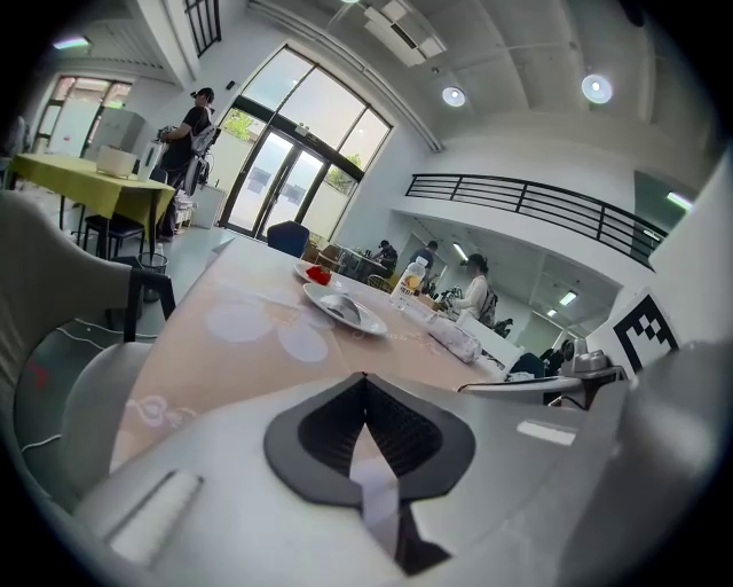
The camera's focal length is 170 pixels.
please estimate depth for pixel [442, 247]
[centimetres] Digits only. 519.3
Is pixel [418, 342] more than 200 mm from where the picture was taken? Yep.
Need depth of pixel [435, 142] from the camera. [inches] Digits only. 149.3
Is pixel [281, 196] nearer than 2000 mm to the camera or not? Nope.
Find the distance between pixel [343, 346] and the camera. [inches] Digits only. 8.5
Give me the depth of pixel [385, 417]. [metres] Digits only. 0.079
